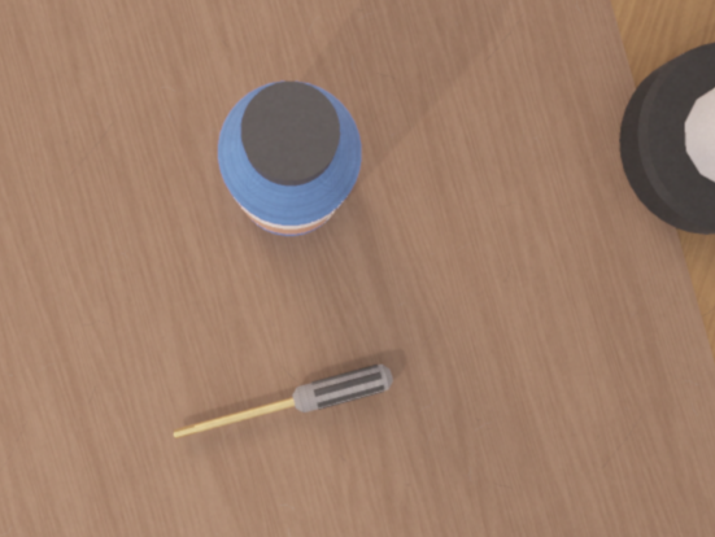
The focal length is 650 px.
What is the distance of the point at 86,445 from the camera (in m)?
0.30

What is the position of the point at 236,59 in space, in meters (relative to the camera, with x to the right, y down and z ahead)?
(-0.058, -0.100, 0.305)

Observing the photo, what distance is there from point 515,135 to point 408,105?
5.5 cm

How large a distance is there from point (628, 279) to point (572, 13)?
0.13m

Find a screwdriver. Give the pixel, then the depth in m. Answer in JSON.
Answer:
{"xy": [310, 397], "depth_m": 0.295}

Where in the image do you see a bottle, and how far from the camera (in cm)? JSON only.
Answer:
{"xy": [290, 156], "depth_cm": 19.3}

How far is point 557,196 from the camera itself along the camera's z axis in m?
0.32

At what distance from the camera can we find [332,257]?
309mm

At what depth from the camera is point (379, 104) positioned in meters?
0.31

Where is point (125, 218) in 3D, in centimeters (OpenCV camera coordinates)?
(-10.9, -2.3, 29.9)

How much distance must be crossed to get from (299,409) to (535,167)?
16.2cm

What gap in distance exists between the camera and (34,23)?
0.29 meters

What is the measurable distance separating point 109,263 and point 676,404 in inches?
11.08

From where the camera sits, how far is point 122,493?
11.75 inches

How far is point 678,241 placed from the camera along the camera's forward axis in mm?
327

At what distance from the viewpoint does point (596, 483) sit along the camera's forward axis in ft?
1.06
